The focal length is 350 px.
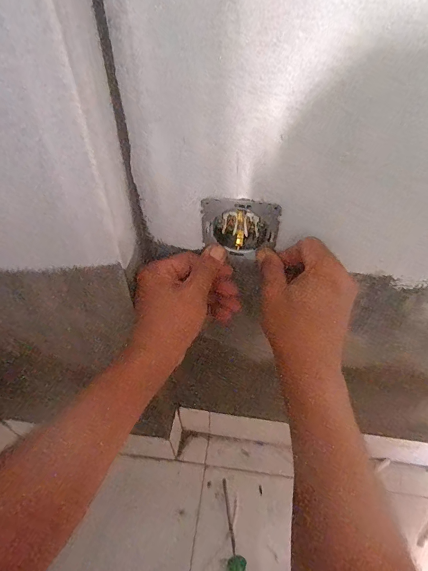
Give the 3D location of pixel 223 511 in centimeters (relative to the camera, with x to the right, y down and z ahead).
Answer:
(1.5, 37.8, 59.1)

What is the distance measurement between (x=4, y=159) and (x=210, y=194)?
0.156m

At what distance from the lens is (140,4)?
21.8cm

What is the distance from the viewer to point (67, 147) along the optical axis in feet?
0.749

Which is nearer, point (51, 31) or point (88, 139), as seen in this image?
point (51, 31)

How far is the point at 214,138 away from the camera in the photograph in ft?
0.895

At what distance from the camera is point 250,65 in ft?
0.762

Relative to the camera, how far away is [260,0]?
209mm

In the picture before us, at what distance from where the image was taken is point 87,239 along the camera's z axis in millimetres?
286

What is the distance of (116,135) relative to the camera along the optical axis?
26.8 centimetres

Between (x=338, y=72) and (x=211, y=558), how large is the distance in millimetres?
656

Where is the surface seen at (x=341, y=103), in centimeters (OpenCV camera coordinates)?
(8.7, -12.4, 24.1)

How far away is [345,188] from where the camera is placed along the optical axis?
0.288 metres

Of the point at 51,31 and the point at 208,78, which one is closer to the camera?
the point at 51,31

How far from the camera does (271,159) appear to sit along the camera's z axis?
0.276m

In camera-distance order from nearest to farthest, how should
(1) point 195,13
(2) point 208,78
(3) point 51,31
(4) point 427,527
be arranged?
1. (3) point 51,31
2. (1) point 195,13
3. (2) point 208,78
4. (4) point 427,527

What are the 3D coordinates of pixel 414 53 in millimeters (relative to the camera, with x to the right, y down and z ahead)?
(121, -141, 213)

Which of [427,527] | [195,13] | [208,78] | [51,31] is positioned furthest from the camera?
[427,527]

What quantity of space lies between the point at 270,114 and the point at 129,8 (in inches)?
4.37

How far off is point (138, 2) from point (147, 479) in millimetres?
672

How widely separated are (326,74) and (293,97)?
0.024 m

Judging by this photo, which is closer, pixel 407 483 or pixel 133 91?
pixel 133 91

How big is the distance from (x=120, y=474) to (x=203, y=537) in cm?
17.6
